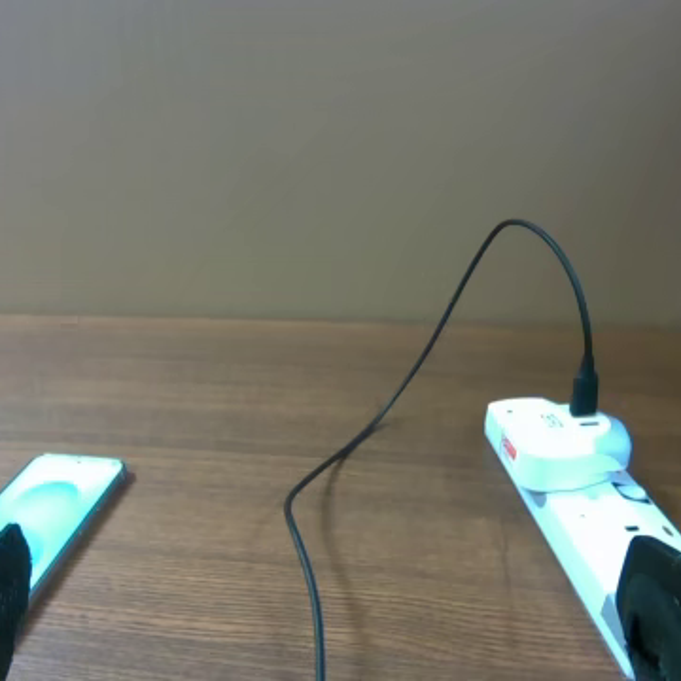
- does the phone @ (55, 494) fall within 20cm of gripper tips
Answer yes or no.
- no
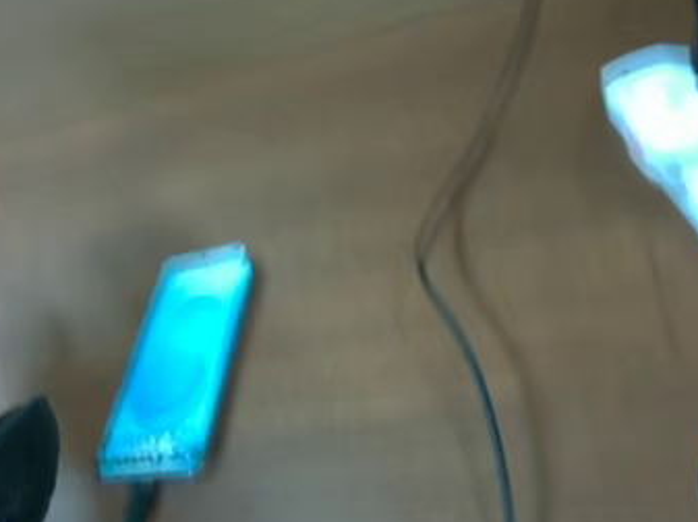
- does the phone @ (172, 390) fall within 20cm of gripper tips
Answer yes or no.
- no
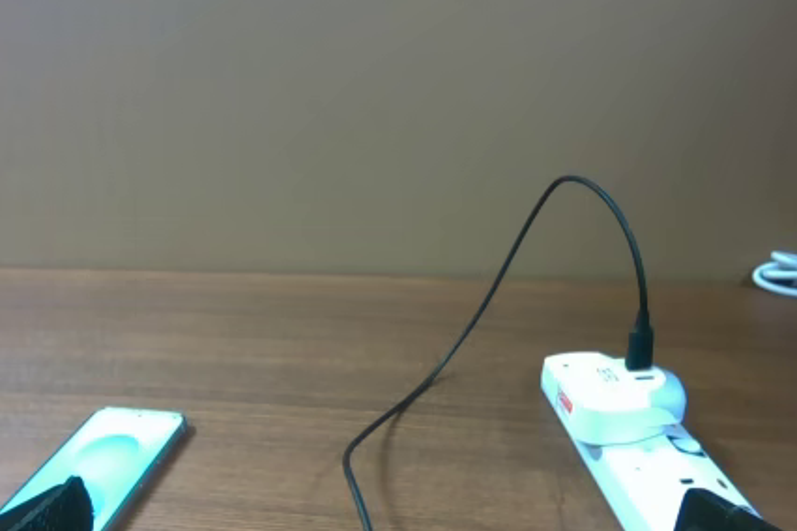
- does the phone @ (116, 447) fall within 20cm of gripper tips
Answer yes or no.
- no
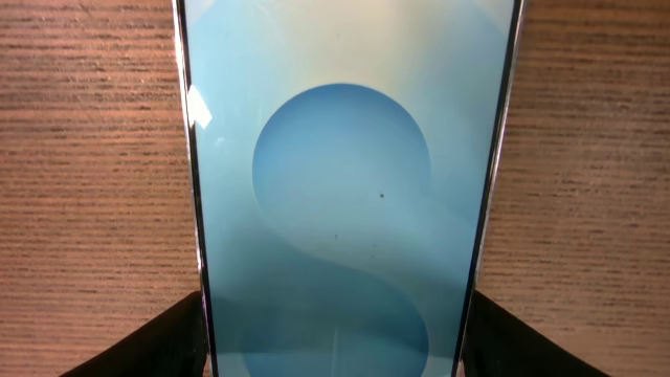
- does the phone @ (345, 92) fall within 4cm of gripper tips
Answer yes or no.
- no
